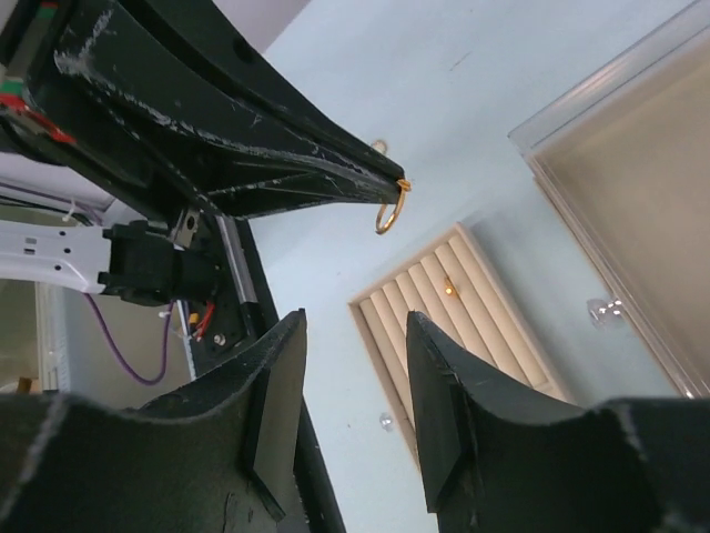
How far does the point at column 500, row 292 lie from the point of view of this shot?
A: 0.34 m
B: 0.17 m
A
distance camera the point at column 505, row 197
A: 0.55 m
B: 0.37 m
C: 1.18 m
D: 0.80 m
B
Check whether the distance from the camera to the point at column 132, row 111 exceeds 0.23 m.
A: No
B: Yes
A
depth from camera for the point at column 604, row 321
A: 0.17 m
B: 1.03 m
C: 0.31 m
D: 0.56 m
C
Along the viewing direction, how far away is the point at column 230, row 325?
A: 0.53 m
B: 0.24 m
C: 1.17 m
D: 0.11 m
A
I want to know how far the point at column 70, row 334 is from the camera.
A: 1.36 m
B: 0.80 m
B
